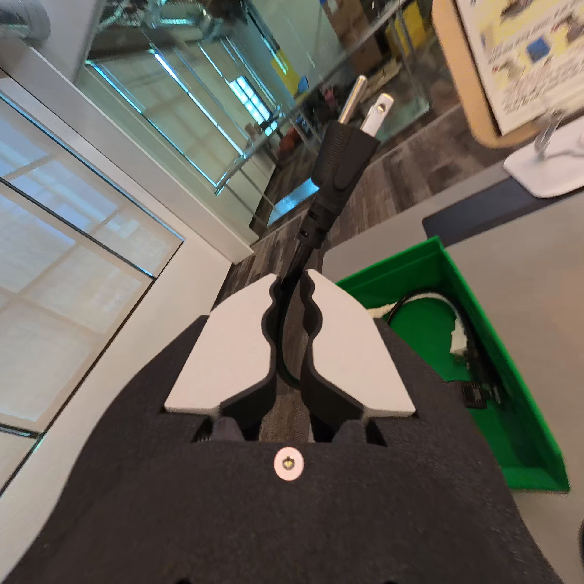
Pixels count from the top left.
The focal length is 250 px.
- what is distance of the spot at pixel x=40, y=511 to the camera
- About 154.2 cm
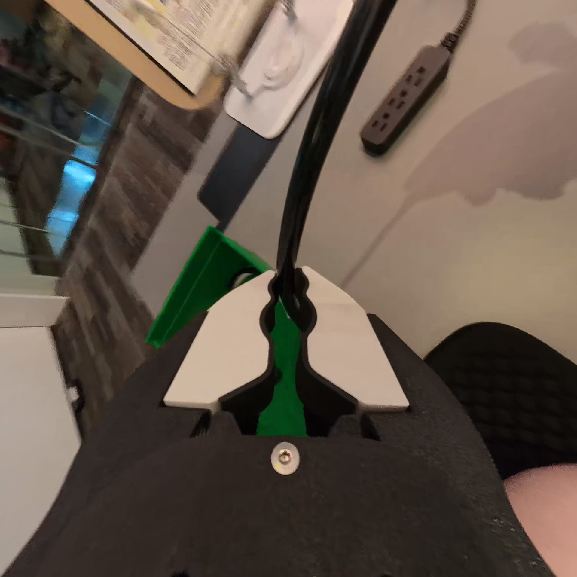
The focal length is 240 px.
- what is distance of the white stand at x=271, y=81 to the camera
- About 41.9 cm
